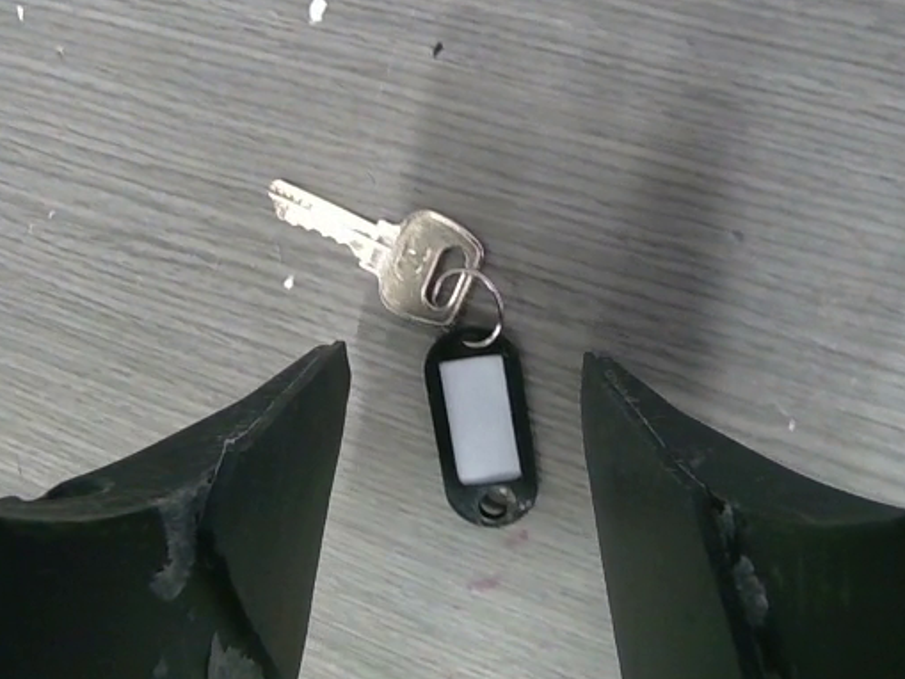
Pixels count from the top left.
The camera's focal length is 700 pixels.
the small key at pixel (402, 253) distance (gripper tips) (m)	0.030
